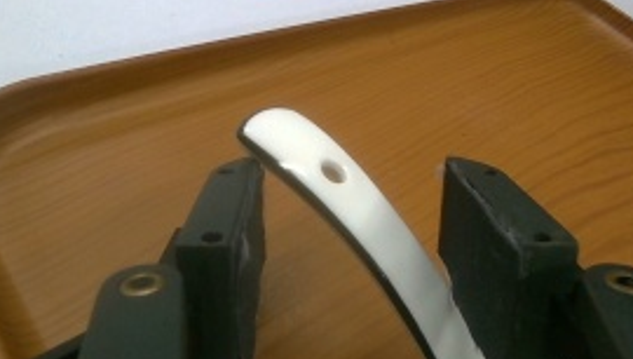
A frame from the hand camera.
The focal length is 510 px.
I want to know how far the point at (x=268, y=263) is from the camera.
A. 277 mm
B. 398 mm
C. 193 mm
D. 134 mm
D
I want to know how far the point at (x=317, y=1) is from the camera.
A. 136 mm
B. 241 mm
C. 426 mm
B
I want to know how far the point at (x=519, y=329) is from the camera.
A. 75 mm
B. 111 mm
A
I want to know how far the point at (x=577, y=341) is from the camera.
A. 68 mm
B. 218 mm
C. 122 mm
A
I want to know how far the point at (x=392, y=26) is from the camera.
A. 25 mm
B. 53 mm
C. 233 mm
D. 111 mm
C
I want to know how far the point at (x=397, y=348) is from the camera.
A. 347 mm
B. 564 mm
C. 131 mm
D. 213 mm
C
